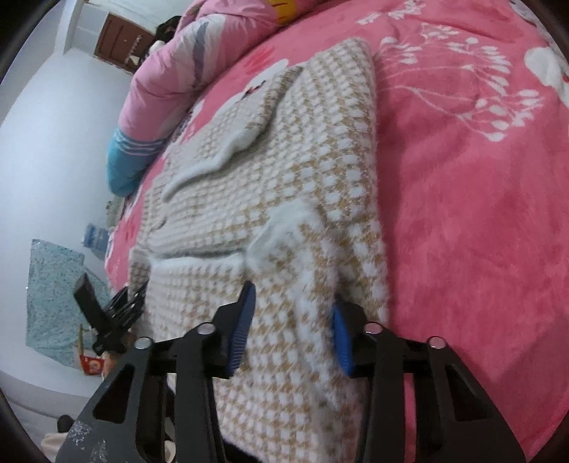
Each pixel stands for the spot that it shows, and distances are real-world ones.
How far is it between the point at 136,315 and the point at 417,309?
34.9cm

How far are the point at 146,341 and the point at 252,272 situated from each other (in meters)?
0.089

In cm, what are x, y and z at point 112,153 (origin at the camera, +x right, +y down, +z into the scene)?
(-70.1, -31.5, 60.3)

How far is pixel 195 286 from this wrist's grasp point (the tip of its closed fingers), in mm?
93

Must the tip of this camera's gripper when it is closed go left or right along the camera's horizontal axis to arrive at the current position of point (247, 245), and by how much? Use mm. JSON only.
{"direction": "left", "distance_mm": 31}

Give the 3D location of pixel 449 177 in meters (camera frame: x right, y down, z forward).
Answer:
(0.094, -0.033, 0.101)

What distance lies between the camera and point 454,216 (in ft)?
0.311

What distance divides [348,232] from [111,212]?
1.337 meters

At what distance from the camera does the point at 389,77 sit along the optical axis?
13.1 centimetres

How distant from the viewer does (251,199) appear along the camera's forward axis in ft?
0.498

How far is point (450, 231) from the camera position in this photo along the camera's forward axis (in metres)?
0.095

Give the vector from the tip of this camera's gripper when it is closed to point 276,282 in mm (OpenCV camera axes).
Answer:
(-10, -6, 4)

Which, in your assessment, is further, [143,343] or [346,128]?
[346,128]

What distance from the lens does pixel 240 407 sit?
0.134 m

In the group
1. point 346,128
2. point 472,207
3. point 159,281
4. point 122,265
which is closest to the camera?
point 472,207

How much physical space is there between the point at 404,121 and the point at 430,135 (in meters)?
0.022

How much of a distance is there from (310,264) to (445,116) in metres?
0.137

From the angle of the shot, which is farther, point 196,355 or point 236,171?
point 236,171

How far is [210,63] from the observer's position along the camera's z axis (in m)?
0.465

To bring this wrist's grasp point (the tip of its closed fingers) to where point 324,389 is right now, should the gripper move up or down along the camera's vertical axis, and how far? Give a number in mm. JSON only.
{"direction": "down", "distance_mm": 49}

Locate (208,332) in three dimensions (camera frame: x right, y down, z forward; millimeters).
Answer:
(-32, 38, 74)

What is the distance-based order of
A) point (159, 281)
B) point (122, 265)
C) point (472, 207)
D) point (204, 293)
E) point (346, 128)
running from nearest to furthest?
point (472, 207)
point (346, 128)
point (204, 293)
point (159, 281)
point (122, 265)

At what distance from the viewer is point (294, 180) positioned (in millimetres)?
130

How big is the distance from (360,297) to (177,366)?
0.300ft

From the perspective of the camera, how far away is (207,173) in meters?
0.216

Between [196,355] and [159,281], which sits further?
[159,281]

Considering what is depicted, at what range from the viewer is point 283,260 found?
0.130 meters
